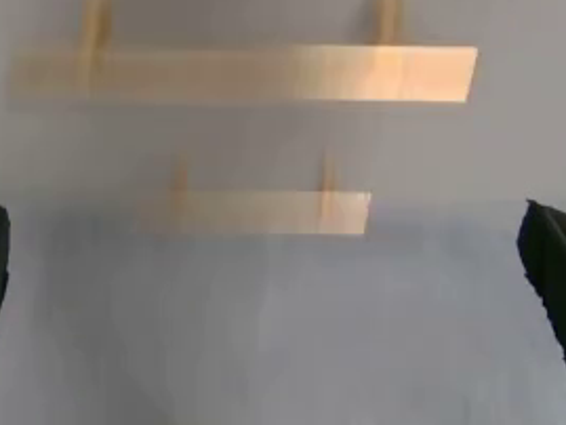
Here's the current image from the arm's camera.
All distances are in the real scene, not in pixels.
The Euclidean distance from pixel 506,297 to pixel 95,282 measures 37 cm.
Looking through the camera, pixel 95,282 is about 62 cm away.
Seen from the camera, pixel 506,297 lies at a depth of 64 cm.
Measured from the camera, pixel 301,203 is 51 cm away.
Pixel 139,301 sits 62 cm from the camera.
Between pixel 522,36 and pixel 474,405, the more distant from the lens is pixel 474,405.
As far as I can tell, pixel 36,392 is 60 cm from the camera.
